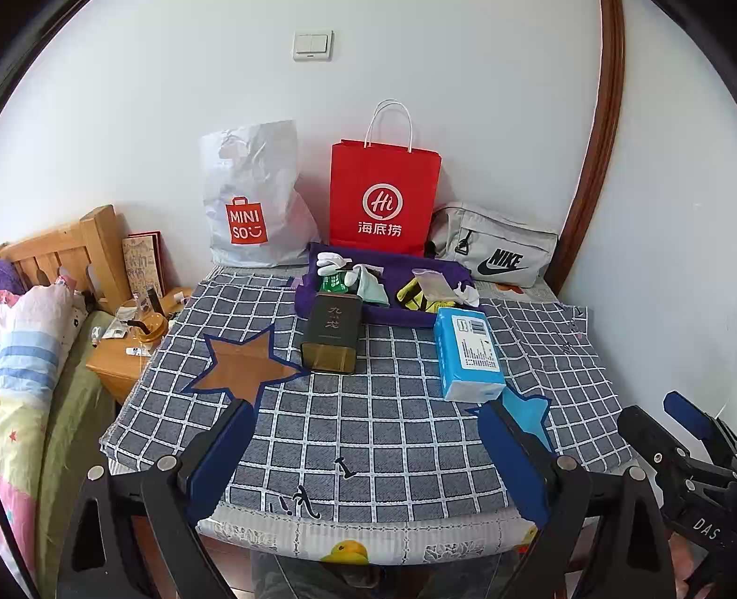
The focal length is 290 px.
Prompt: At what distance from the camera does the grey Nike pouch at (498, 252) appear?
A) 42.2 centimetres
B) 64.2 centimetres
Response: B)

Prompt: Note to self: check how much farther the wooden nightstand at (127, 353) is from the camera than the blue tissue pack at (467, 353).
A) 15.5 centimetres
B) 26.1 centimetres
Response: A)

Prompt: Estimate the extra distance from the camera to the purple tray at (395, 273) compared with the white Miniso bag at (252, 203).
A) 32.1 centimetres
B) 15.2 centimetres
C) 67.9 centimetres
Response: B)

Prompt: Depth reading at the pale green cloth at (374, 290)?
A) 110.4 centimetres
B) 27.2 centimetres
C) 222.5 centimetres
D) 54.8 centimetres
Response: D)

